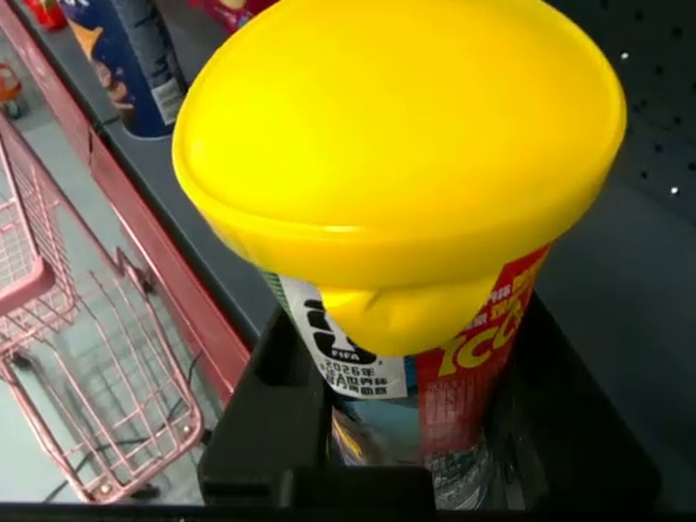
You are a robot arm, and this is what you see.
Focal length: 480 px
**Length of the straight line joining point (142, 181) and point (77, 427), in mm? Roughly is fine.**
1103 mm

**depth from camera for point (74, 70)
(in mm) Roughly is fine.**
505 mm

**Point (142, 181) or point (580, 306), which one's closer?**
point (580, 306)

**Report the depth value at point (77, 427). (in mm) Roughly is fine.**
1235 mm

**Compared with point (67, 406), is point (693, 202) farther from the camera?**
nope

